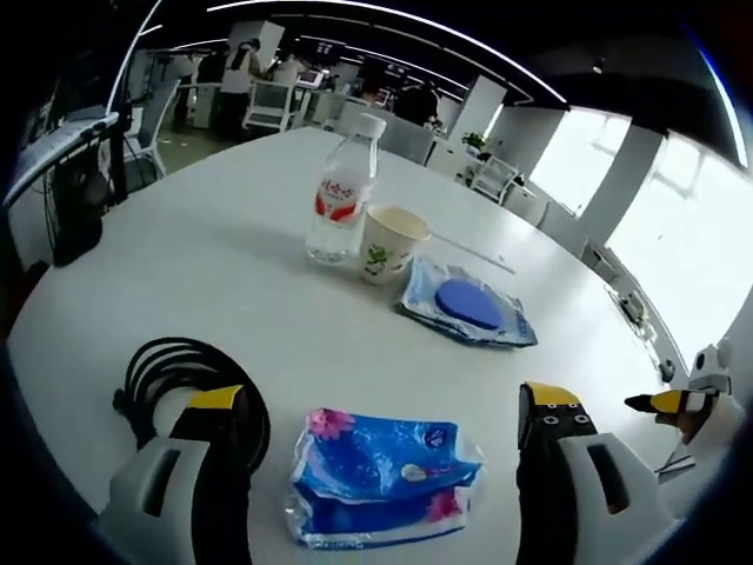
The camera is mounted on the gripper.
If the image were displayed upside down on a monitor, which of the thin white stick seen at 471,251 or the blue tissue pack seen at 382,473 would a viewer see further up the screen?

the blue tissue pack

Which wording, closer to or farther from, turns 'the thin white stick seen at 471,251 is ___ the lens than the paper cup seen at 390,241' into a correct statement?

farther from

Considering only the blue tissue pack seen at 382,473 and the thin white stick seen at 471,251, is the blue tissue pack seen at 382,473 in the foreground or the background?

the foreground

